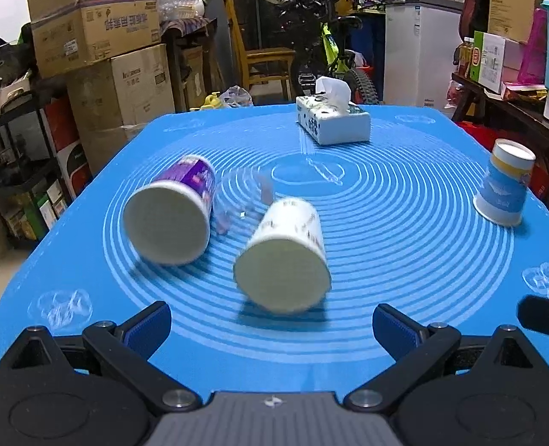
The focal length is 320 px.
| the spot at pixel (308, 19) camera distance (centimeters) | 138.0 |
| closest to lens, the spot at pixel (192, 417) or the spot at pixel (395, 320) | spot at pixel (192, 417) |
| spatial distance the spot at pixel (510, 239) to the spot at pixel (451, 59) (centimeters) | 135.8 |
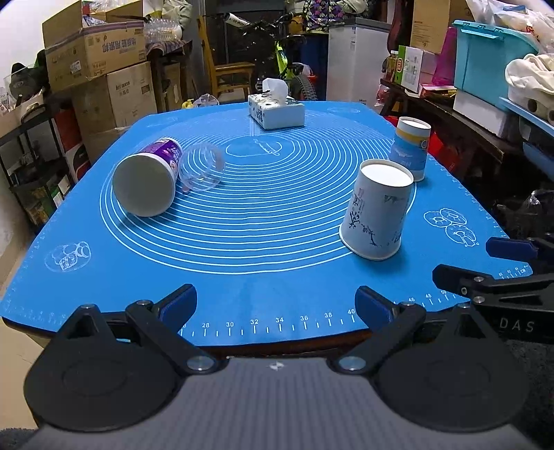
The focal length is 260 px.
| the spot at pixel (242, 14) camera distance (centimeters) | 224.3 |
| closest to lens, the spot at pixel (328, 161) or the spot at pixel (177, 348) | spot at pixel (177, 348) |
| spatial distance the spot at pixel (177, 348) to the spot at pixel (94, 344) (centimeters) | 2.6 |
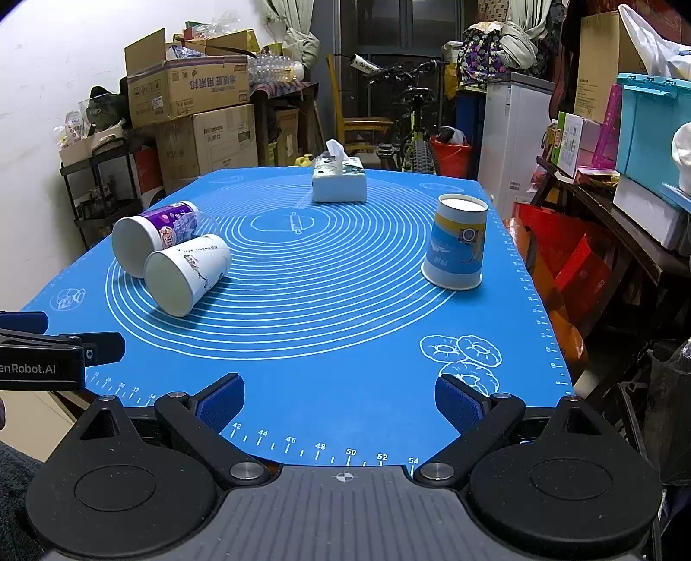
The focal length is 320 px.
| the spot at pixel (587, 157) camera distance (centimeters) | 69.0 |
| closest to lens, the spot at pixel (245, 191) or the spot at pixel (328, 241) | spot at pixel (328, 241) |
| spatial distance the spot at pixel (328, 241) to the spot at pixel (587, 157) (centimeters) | 88.3 |
